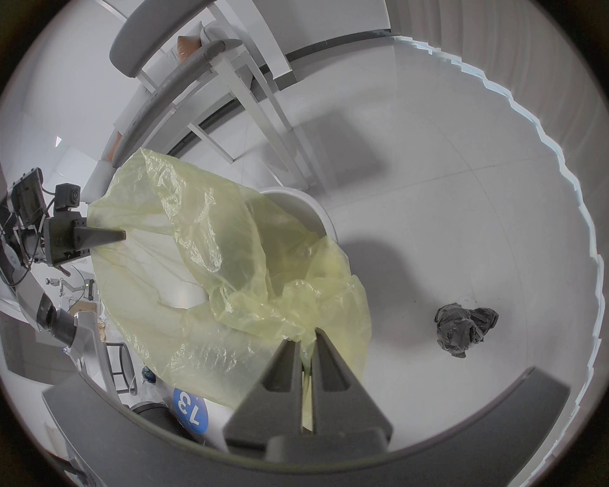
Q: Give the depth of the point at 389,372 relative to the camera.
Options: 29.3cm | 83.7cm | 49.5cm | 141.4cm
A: 29.3cm
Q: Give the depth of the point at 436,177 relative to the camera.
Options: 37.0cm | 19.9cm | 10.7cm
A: 37.0cm
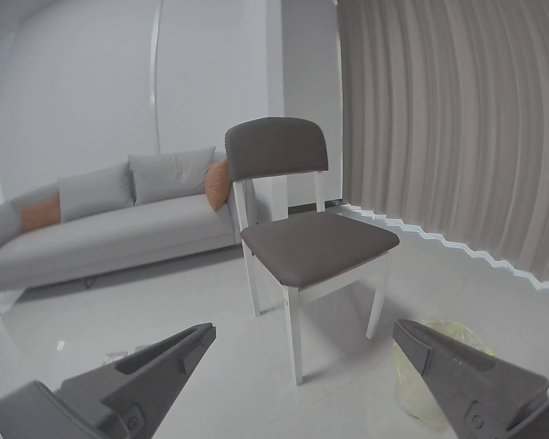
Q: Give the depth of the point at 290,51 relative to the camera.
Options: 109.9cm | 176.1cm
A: 176.1cm
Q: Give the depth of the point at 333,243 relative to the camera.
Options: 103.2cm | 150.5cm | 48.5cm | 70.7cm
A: 48.5cm
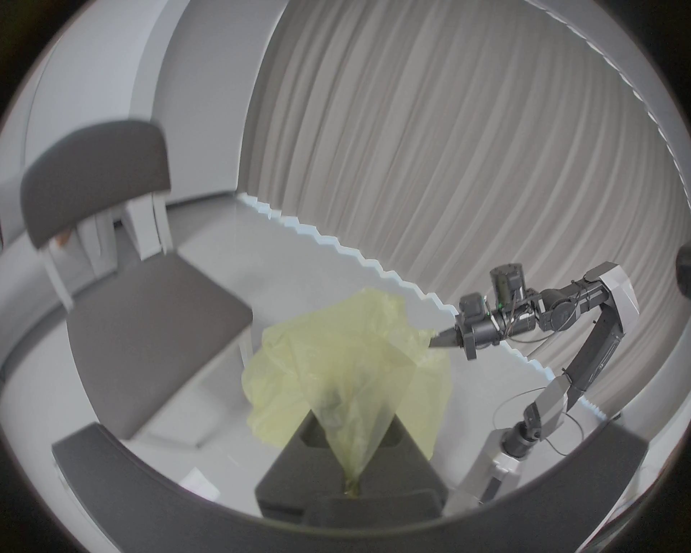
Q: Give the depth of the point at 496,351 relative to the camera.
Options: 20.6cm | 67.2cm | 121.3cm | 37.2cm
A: 121.3cm
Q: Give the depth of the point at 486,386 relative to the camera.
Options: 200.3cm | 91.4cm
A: 91.4cm
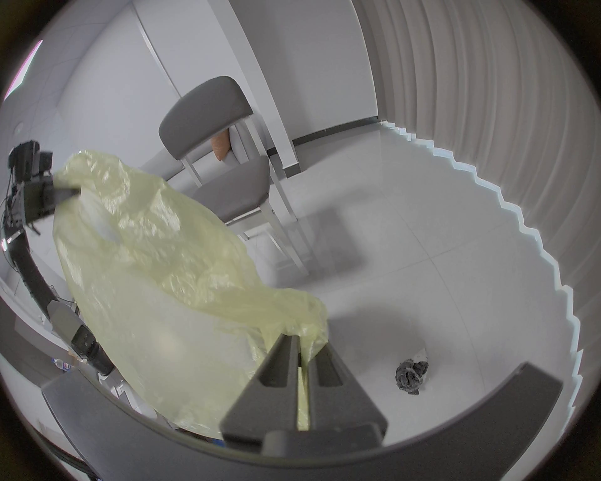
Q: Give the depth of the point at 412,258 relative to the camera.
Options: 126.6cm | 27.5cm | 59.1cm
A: 59.1cm
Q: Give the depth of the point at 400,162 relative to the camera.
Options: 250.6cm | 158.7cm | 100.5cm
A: 100.5cm
